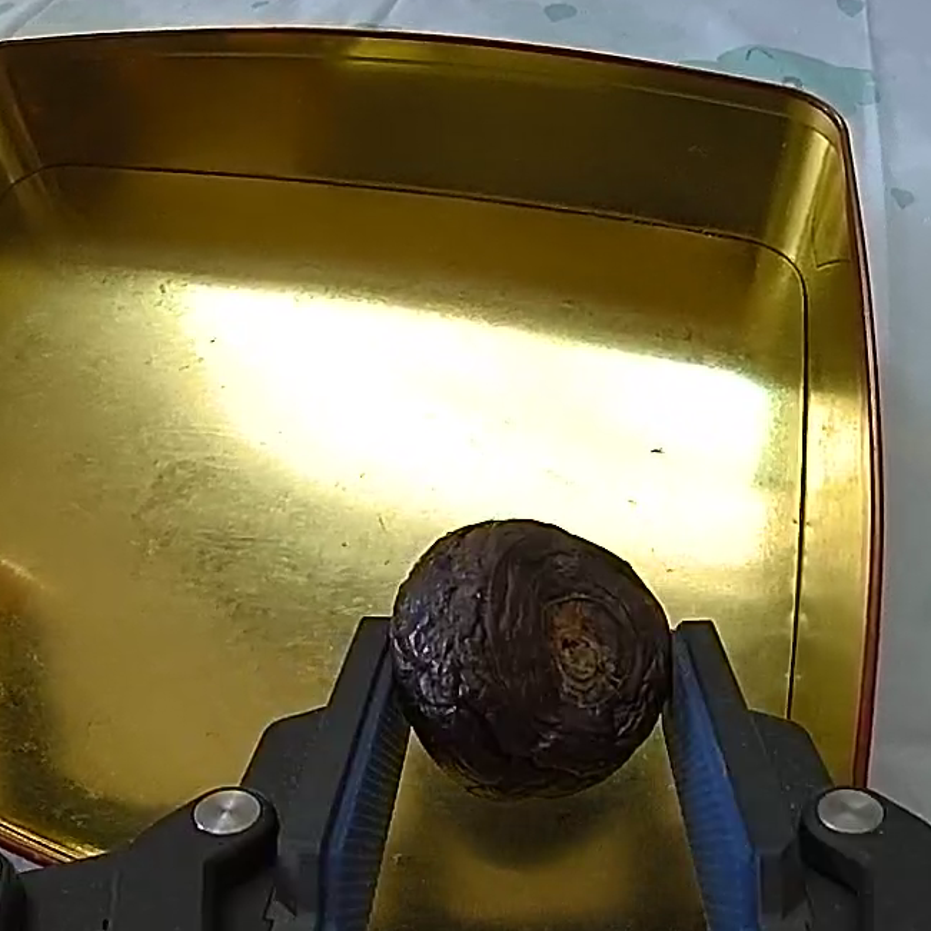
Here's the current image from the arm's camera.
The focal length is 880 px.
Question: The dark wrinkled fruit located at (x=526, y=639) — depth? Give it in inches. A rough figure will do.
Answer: Roughly 4 in from the viewpoint.

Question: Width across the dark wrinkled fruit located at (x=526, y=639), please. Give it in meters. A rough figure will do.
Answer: Roughly 0.03 m.

